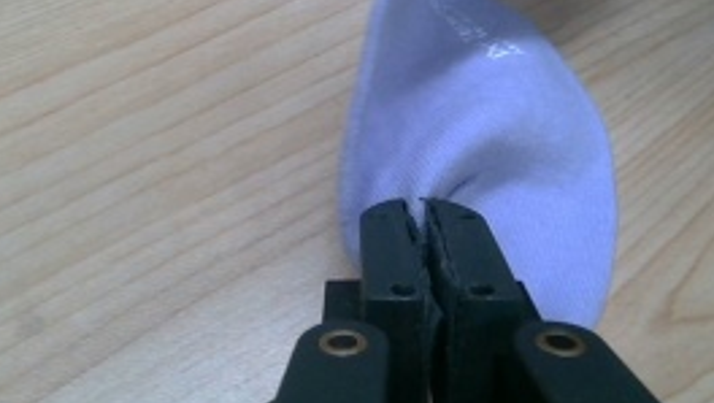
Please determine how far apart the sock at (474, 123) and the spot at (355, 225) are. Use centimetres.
3.1
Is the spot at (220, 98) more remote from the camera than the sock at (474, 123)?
yes
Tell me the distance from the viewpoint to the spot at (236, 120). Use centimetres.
14.6
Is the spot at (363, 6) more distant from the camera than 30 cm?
no
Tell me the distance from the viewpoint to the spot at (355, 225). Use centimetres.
11.9
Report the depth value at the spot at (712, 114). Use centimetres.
15.0
